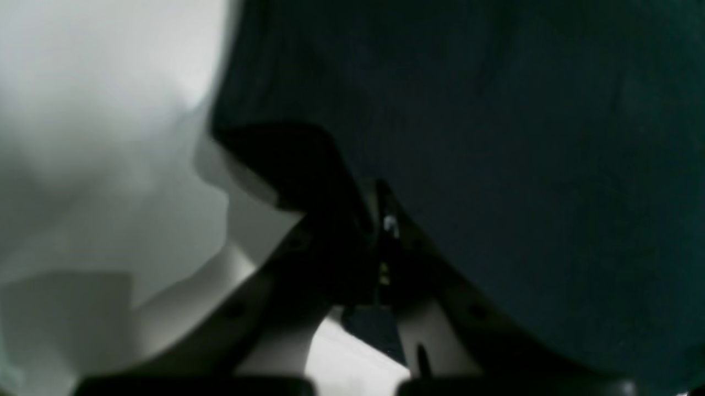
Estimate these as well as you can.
Given pixel (362, 357) and pixel (685, 70), return the one closer to the camera. Tell me briefly.
Pixel (362, 357) and pixel (685, 70) differ in depth, and the closer of them is pixel (362, 357).
Given pixel (351, 380) and pixel (190, 266), return the one closer to the camera. Tell me briefly.
Pixel (351, 380) and pixel (190, 266) differ in depth, and the closer of them is pixel (190, 266).
Given pixel (494, 315) and pixel (20, 85), return the one closer to the camera. Tell me briefly.
Pixel (494, 315) and pixel (20, 85) differ in depth, and the closer of them is pixel (494, 315).
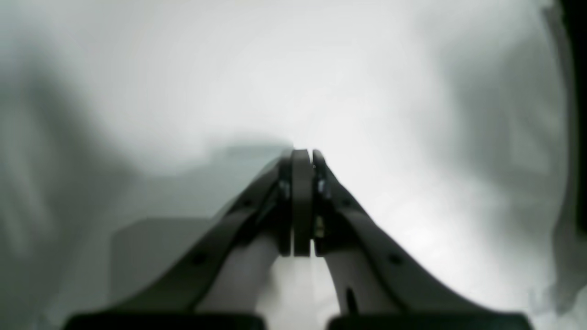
Given pixel (371, 119) and pixel (378, 282), return the one closer to the camera. Tell me briefly.
Pixel (371, 119) and pixel (378, 282) differ in depth, and the closer of them is pixel (378, 282).
Given pixel (231, 135) and pixel (573, 259), return the one closer to the camera. Tell me briefly.
Pixel (231, 135) and pixel (573, 259) differ in depth, and the closer of them is pixel (231, 135).
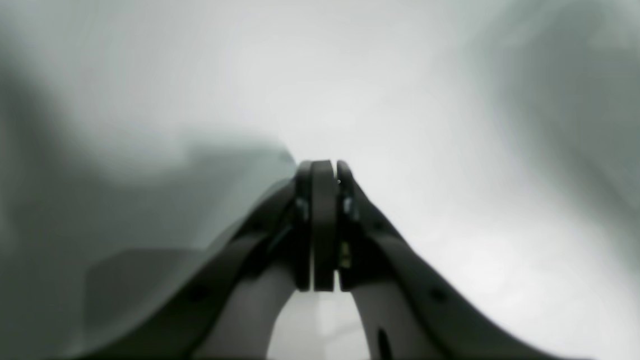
Given pixel (617, 181) and pixel (408, 342), return the one closer to the camera. Tell me briefly.
Pixel (617, 181) and pixel (408, 342) differ in depth, and the closer of them is pixel (408, 342).
